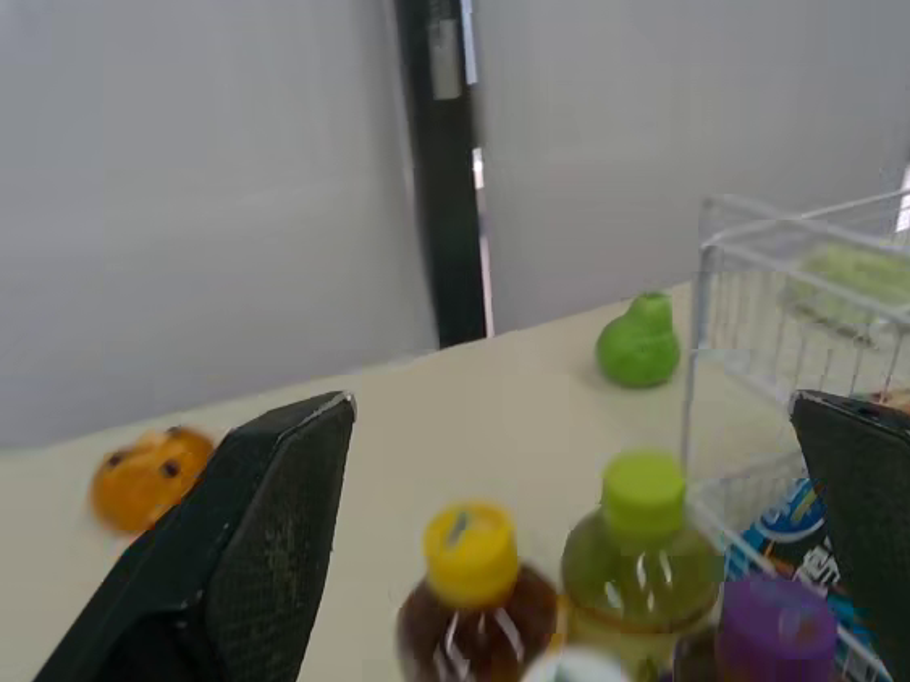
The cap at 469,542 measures 1.2 inches across.
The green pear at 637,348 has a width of 2.8 inches.
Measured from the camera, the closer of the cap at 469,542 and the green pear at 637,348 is the cap.
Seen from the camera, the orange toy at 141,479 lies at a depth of 16.9 inches.
